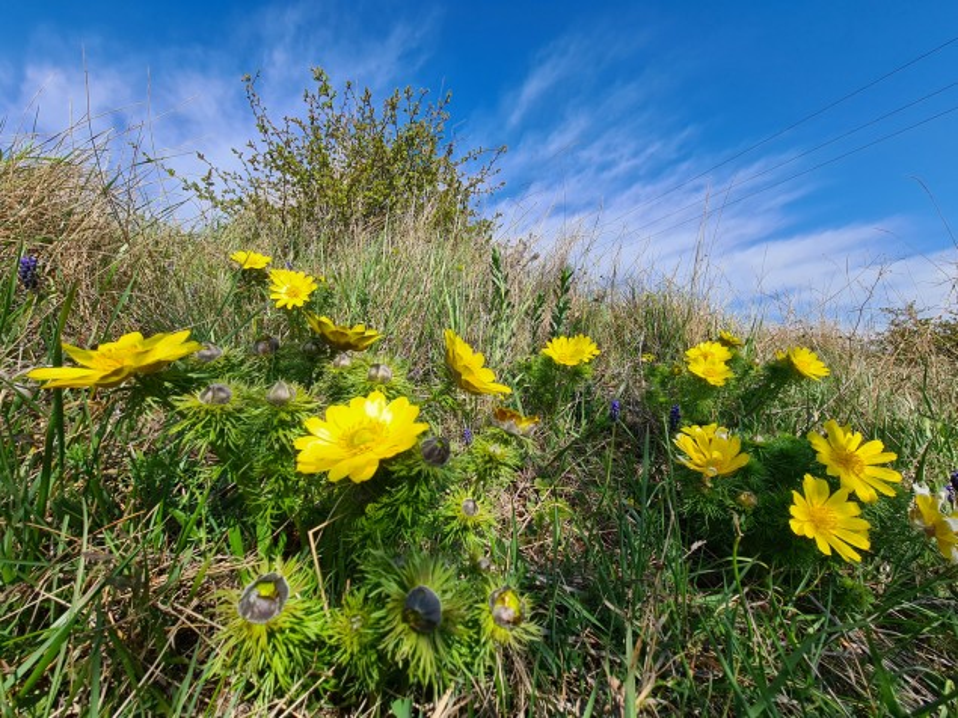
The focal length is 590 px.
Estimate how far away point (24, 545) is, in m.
0.252
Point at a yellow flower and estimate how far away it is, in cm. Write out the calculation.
Position in the image: (116, 361)
Opposite edges: (27, 376), (196, 341)
Size in the image = √((196 − 27)² + (376 − 341)²) = 173 px
Physical size ≈ 6.3 cm
Distance = focal length × physical size ÷ size in the image = 590 × 6.3 ÷ 173 = 21.5 cm
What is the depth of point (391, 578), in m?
0.202
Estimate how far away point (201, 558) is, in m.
0.283
